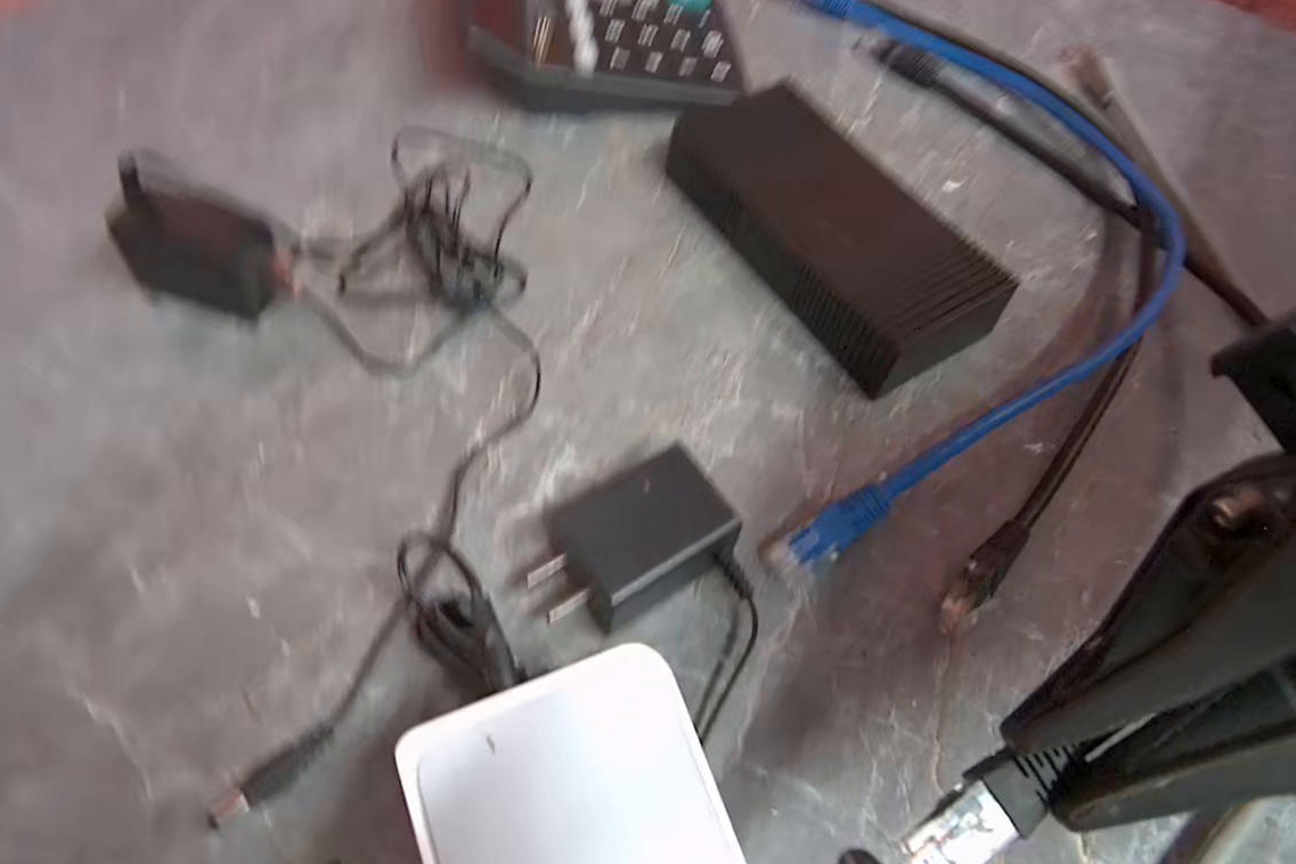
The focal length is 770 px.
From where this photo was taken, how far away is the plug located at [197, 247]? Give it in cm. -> 27.1
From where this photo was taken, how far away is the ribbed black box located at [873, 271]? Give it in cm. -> 29.3
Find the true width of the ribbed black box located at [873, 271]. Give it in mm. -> 67
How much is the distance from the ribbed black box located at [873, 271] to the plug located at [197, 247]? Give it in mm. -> 246
